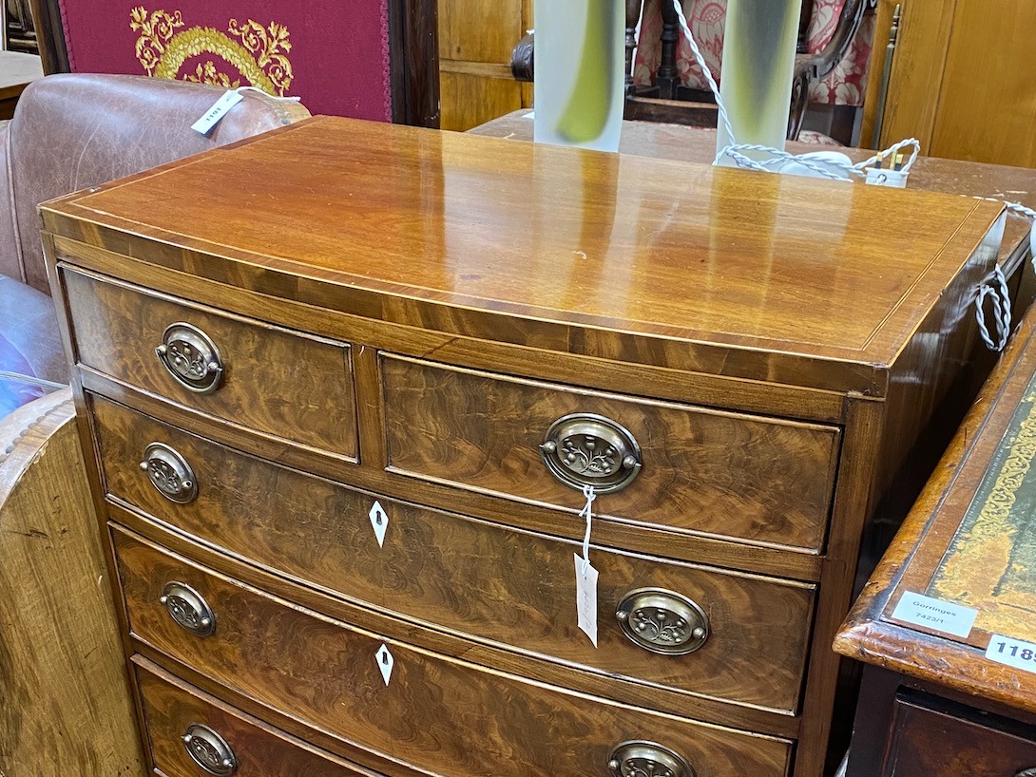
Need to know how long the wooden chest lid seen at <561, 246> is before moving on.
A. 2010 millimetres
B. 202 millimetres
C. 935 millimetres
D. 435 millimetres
C
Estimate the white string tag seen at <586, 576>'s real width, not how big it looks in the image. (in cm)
2.2 centimetres
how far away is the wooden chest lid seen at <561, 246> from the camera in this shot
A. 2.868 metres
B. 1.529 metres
B
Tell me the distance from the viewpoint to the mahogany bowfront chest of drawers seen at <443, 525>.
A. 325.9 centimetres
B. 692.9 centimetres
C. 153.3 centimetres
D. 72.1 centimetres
C
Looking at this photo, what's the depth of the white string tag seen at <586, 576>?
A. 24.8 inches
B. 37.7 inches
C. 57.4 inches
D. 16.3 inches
C
